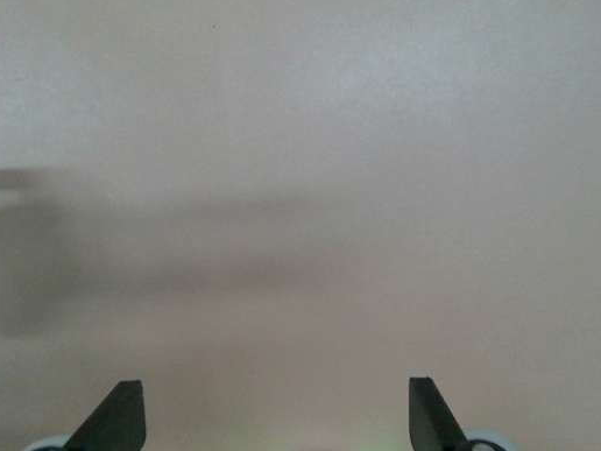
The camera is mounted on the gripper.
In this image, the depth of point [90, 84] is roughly 61.9 centimeters.
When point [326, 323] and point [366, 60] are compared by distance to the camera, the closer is point [366, 60].
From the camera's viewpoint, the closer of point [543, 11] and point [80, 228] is point [543, 11].
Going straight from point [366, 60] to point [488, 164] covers 21.9 centimeters.
